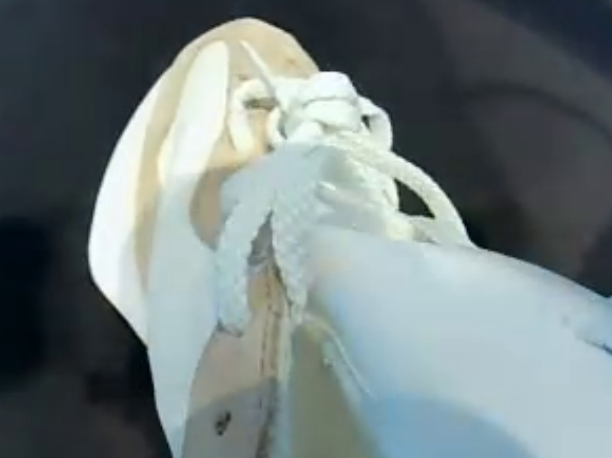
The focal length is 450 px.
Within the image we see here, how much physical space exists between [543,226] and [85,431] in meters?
0.302

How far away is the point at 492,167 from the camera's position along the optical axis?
25.7 cm

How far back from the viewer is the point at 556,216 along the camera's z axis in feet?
0.847

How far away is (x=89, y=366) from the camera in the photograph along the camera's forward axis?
0.215m

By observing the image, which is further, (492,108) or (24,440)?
(492,108)

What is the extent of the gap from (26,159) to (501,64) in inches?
12.24

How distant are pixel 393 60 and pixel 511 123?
85mm

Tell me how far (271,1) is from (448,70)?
0.117 m

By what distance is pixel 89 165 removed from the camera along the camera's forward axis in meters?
0.233

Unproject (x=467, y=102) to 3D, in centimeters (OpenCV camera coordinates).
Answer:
(10.4, -8.1, 26.2)

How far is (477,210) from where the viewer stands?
25.2 cm

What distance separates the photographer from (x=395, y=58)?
0.261 metres

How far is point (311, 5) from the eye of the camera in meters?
0.262

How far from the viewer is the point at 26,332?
21.4 centimetres

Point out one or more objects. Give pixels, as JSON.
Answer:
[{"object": "shoe", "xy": [243, 397]}, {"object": "white tongue", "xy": [520, 416]}]

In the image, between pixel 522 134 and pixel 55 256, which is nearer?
pixel 55 256

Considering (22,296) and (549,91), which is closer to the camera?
(22,296)

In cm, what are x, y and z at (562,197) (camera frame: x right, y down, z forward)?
(17.1, -2.7, 26.1)
